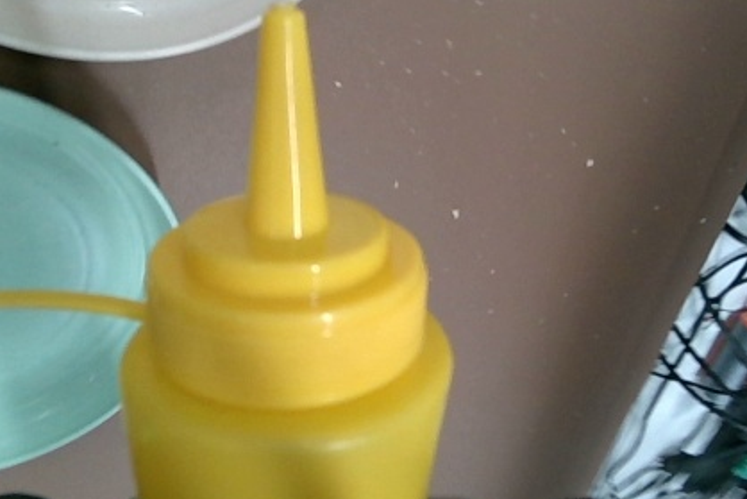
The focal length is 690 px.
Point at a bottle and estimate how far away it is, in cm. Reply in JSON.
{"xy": [288, 362], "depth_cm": 8.1}
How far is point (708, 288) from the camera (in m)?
0.580
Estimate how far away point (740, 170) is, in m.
0.476
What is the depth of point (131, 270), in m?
0.309
